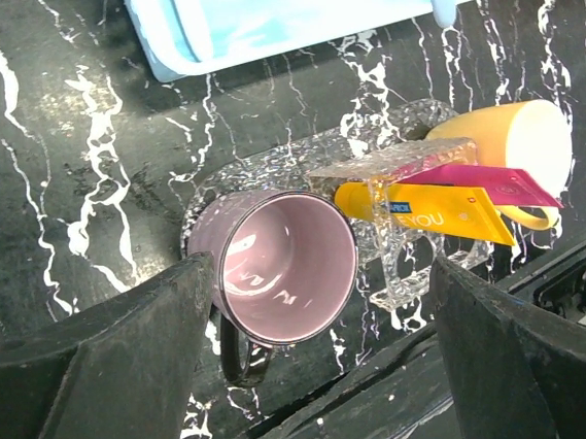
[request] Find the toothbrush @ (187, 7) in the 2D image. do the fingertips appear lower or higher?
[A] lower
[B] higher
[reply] A
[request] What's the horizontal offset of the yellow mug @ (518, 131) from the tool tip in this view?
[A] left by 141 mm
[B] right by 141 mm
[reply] B
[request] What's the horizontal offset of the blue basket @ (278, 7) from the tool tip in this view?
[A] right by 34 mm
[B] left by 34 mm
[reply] B
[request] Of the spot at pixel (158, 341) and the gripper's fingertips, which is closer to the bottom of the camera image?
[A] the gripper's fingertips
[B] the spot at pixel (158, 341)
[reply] B
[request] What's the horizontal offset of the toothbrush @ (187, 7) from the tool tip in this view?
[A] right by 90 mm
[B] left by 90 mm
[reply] B
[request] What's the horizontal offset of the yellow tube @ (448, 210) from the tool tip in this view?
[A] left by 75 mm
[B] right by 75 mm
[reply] B
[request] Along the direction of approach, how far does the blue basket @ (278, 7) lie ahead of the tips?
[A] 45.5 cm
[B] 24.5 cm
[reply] B
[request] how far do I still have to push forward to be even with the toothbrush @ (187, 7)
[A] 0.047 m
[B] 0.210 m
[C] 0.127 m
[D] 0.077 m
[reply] B
